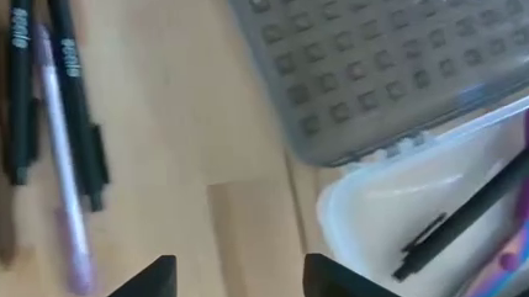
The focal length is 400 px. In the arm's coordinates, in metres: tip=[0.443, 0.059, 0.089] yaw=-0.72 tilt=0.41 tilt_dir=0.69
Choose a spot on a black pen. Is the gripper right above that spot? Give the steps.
Black pen: at (491, 199)
Where the gripper would land: (220, 254)
Error right in the picture ≈ 0.141 m
Error up in the picture ≈ 0.029 m
Picture right, in the arm's axes = (cos(yaw), sin(yaw)) = (cos(-0.72), sin(-0.72)) = (0.752, -0.659)
Picture up, in the arm's axes = (-sin(yaw), cos(yaw)) = (0.659, 0.752)
Move = error right × picture right + error up × picture up = 0.141 × (0.752, -0.659) + 0.029 × (0.659, 0.752) = (0.125, -0.071) m
Goal = tip + move = (0.443, 0.059) + (0.125, -0.071) = (0.568, -0.012) m
Distance to move = √(0.125² + (-0.071)²) = 0.144 m
Lined up (within 0.02 m)? 0.144 ≥ 0.02, so no
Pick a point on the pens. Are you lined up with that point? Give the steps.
Pens: at (54, 100)
Where the gripper would land: (220, 254)
Error right in the picture ≈ -0.082 m
Error up in the picture ≈ 0.075 m
Picture right, in the arm's axes = (cos(yaw), sin(yaw)) = (cos(-0.72), sin(-0.72)) = (0.752, -0.659)
Picture up, in the arm's axes = (-sin(yaw), cos(yaw)) = (0.659, 0.752)
Move = error right × picture right + error up × picture up = -0.082 × (0.752, -0.659) + 0.075 × (0.659, 0.752) = (-0.012, 0.110) m
Goal = tip + move = (0.443, 0.059) + (-0.012, 0.110) = (0.431, 0.169) m
Distance to move = √((-0.012)² + 0.110²) = 0.111 m
Lined up (within 0.02 m)? 0.111 ≥ 0.02, so no
